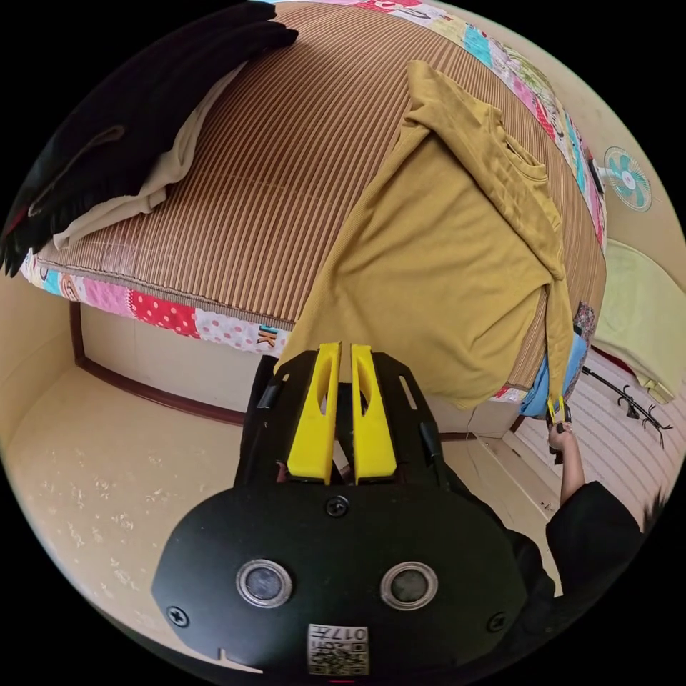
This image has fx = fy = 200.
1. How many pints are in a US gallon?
8 pints
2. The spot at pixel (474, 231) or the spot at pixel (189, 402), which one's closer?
the spot at pixel (474, 231)
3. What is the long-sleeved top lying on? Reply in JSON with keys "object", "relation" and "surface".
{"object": "long-sleeved top", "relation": "on", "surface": "bed mat"}
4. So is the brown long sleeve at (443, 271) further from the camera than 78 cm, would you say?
no
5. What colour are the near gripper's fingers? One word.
Yellow
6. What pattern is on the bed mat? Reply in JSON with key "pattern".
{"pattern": "stripes"}
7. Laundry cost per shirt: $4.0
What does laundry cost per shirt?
$4.0 per shirt
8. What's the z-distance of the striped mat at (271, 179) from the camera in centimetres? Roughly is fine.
21 cm
